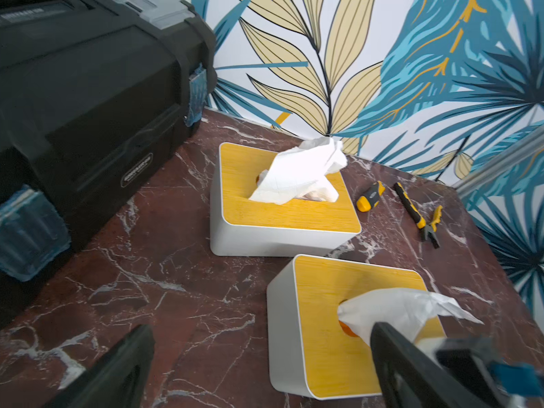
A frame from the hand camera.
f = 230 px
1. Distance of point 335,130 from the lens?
61.7 cm
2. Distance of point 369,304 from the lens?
24.8 cm
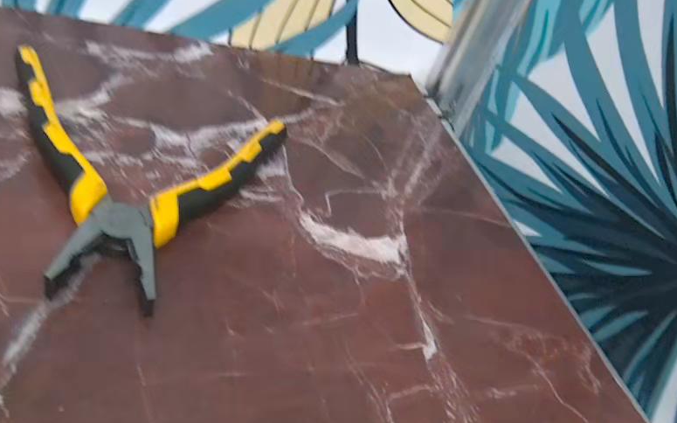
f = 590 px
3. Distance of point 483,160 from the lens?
55.0 cm
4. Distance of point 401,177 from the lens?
40.0 cm
